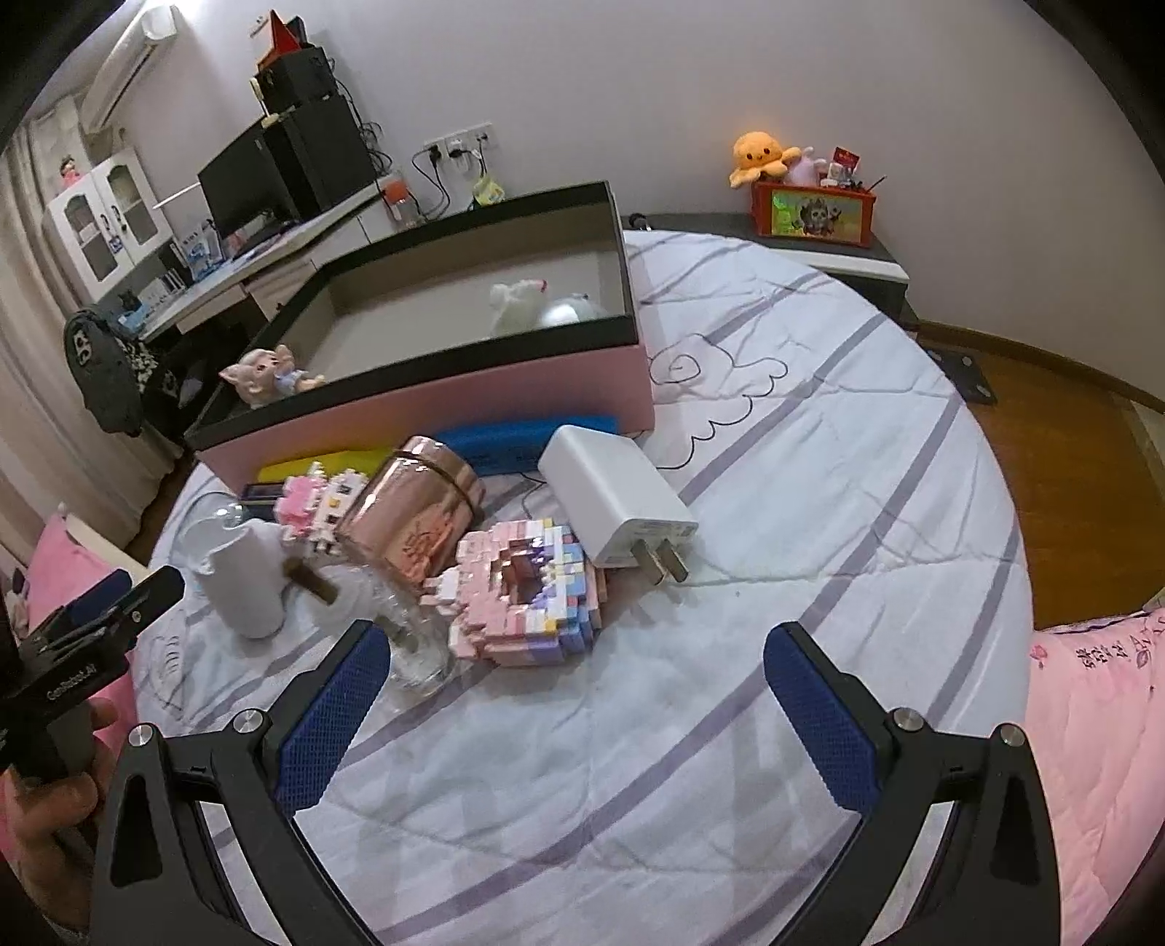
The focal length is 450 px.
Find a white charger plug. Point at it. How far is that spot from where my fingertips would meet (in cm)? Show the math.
Where the fingertips would meet: at (577, 622), depth ≈ 12.9 cm
White charger plug: at (625, 514), depth ≈ 14.0 cm
Ahead = object depth - fingertip depth = 14.0 - 12.9 = 1.1 cm
Right of the fingertips ≈ 1.5 cm
Down from the fingertips ≈ -3.2 cm
Total distance = sqrt(ahead^2 + right^2 + down^2) = sqrt(1.1^2 + 1.5^2 + (-3.2)^2) = 3.7 cm
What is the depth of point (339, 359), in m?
0.32
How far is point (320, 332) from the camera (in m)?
0.35
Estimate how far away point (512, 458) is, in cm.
19.9
